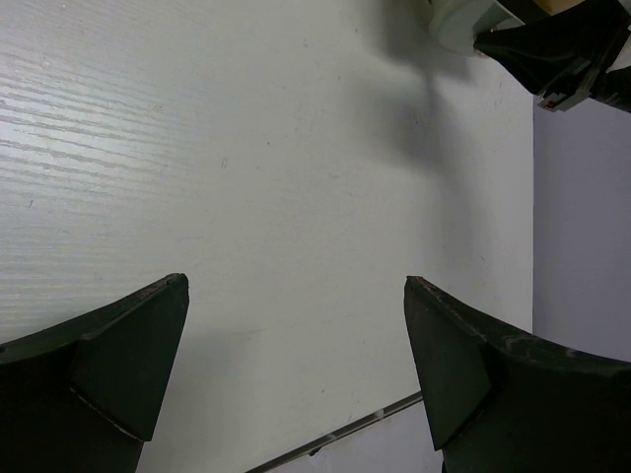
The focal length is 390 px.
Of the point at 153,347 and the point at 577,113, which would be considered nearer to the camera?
the point at 153,347

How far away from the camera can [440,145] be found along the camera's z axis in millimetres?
442

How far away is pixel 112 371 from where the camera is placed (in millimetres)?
94

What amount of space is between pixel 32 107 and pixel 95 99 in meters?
0.03

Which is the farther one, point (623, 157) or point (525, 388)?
point (623, 157)

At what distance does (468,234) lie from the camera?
49.7 centimetres

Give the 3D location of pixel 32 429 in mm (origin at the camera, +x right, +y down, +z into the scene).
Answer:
(-49, 33, 68)

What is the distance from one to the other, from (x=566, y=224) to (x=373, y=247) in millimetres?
541

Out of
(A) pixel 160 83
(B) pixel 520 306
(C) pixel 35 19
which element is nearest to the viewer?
(C) pixel 35 19

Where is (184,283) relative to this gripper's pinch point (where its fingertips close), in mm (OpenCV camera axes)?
(-42, 0, 1)

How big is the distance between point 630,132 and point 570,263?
9.35 inches

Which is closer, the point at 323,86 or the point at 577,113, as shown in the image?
the point at 323,86

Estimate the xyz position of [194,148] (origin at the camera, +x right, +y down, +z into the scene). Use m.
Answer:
(-0.067, -0.054, 0.228)

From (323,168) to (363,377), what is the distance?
0.612 ft

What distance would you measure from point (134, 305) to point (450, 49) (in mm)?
396

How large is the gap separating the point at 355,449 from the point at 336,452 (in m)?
0.03

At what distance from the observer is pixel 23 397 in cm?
6.5

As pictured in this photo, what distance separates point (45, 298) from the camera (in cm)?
17.6

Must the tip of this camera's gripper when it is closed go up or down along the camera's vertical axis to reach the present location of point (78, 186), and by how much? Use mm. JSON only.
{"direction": "up", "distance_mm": 43}

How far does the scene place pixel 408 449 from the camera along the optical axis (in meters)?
0.39

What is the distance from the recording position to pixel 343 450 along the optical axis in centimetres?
31.7

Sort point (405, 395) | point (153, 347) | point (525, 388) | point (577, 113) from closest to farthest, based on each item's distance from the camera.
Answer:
point (525, 388), point (153, 347), point (405, 395), point (577, 113)

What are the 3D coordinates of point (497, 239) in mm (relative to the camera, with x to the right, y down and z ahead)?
(279, -1, 568)

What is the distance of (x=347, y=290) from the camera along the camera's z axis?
32.7 centimetres

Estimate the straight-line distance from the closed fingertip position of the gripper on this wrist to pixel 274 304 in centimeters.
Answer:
12.7

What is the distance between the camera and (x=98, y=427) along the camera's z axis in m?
0.09

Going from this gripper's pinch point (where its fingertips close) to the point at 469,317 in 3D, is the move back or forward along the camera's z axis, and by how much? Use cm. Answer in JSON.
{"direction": "back", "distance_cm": 5.1}
